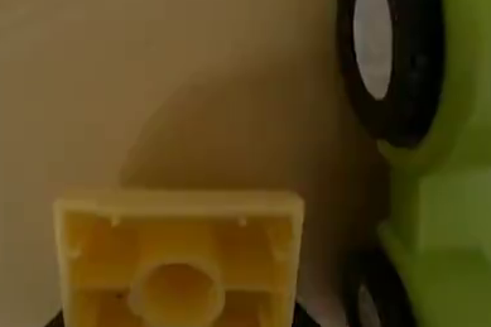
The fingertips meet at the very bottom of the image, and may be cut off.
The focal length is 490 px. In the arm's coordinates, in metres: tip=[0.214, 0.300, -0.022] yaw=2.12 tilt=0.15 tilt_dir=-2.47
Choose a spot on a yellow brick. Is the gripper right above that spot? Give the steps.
Yellow brick: pixel (178, 323)
Where the gripper would land: (178, 325)
Gap right in the image ≈ 0.000 m
Gap up in the image ≈ 0.016 m
Image right, in the arm's axes = (cos(yaw), sin(yaw)) = (cos(2.12), sin(2.12)) = (-0.522, 0.853)
Image up, in the arm's axes = (-sin(yaw), cos(yaw)) = (-0.853, -0.522)
Move = gap right × image right + gap up × image up = 0.000 × (-0.522, 0.853) + 0.016 × (-0.853, -0.522) = (-0.014, -0.008) m
Goal = tip + move = (0.214, 0.300) + (-0.014, -0.008) = (0.200, 0.292) m
Length of the move = √((-0.014)² + (-0.008)²) = 0.016 m
Lined up (within 0.02 m)? 0.016 < 0.02, so yes
